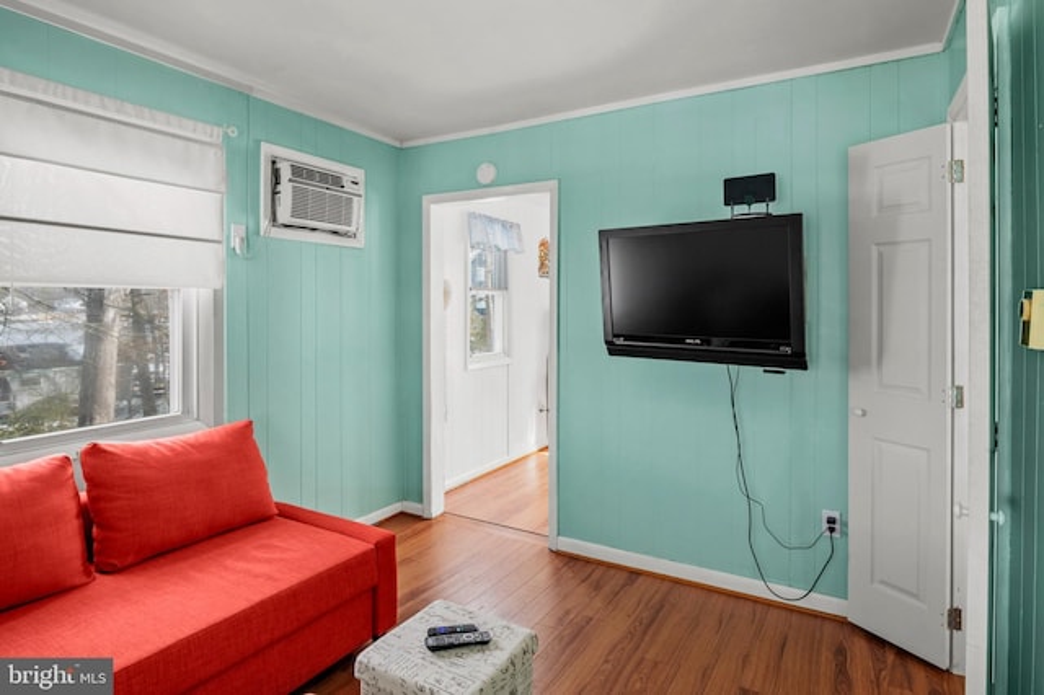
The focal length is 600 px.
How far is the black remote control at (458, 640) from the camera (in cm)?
177.3
